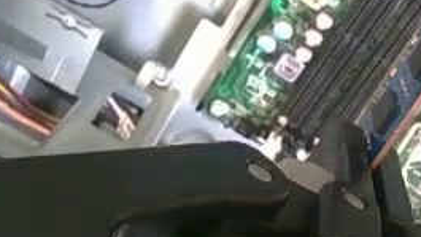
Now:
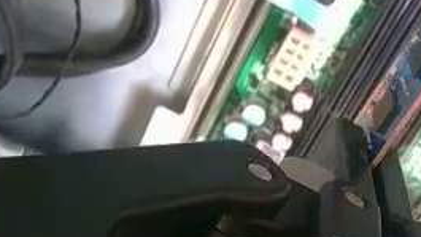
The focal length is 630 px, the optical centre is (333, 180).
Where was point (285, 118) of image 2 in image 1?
[308, 34]
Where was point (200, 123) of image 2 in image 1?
[236, 36]
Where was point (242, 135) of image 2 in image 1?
[271, 46]
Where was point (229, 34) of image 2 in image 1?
out of view
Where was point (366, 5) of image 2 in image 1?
out of view
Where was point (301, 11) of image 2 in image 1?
out of view
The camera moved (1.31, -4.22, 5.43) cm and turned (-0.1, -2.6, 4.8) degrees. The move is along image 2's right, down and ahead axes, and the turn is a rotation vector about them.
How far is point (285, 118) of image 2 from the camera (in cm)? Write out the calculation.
In image 1: (308, 34)
Lens distortion: small
With the camera's turn undone = (308, 34) rotated by (0.1, 2.6, -4.8) degrees = (324, 34)
Parallax in y = 34 - 118 = -84 px
Pixels from centre = 34 - 180 = -146 px
Depth = (focal length · move down - pixels from centre · move ahead) / parallax = (630 · (-4.22) - (-146) · 5.43) / (-84) = (-2658.6 - (-792.78)) / (-84) = -1865.82 / (-84) = 22.2 cm
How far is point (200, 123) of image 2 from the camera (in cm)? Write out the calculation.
In image 1: (236, 36)
Lens distortion: small
With the camera's turn undone = (236, 36) rotated by (0.1, 2.6, -4.8) degrees = (253, 43)
Parallax in y = 43 - 123 = -80 px
Pixels from centre = 43 - 180 = -137 px
Depth = (focal length · move down - pixels from centre · move ahead) / parallax = (630 · (-4.22) - (-137) · 5.43) / (-80) = (-2658.6 - (-743.91)) / (-80) = -1914.69 / (-80) = 23.9 cm
